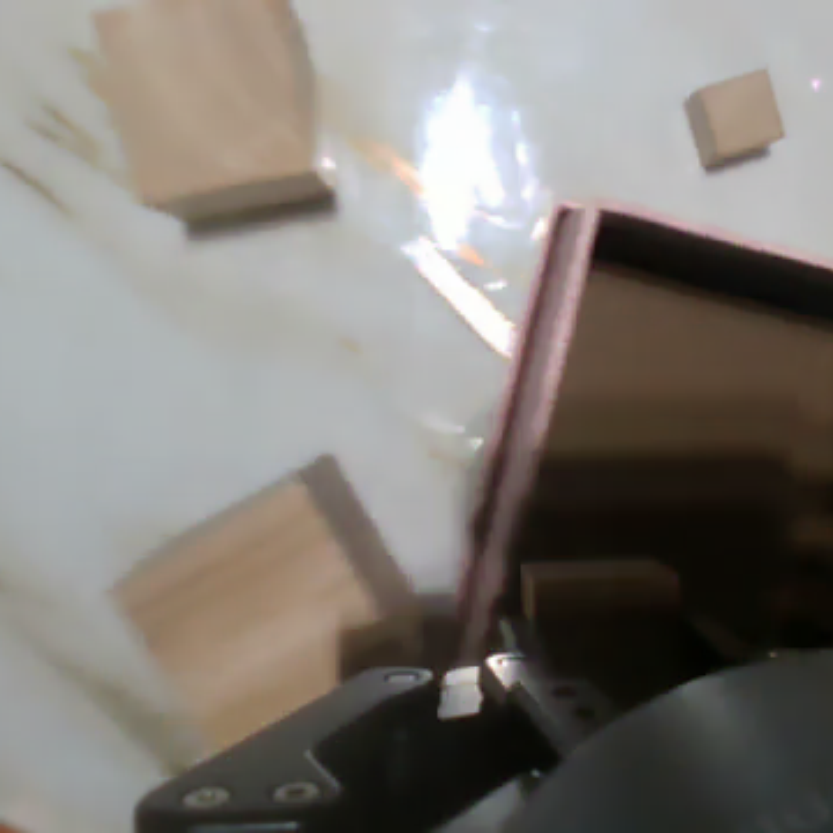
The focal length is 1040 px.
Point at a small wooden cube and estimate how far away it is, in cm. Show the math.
Position in the image: (734, 105)
Endpoints: (723, 81), (746, 156)
Size in the image = sqrt((746 - 723)^2 + (156 - 81)^2) = 78 px
Real size ≈ 2.2 cm
Depth = focal length * real size / size in the image = 1040 * 2.2 / 78 = 29.3 cm
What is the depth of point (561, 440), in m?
0.322
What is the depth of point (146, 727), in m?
0.343
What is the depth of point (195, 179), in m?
0.271
